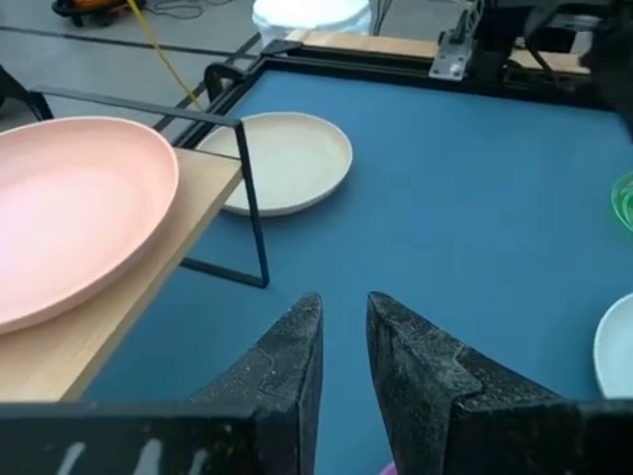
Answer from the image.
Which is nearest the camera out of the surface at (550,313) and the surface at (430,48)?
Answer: the surface at (550,313)
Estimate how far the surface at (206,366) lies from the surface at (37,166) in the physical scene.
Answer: 21.3 cm
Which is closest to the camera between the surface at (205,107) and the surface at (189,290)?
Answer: The surface at (189,290), by the look of it.
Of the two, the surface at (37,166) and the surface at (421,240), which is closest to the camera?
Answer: The surface at (37,166), it seems.
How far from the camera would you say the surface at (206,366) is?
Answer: Approximately 36.7 cm.
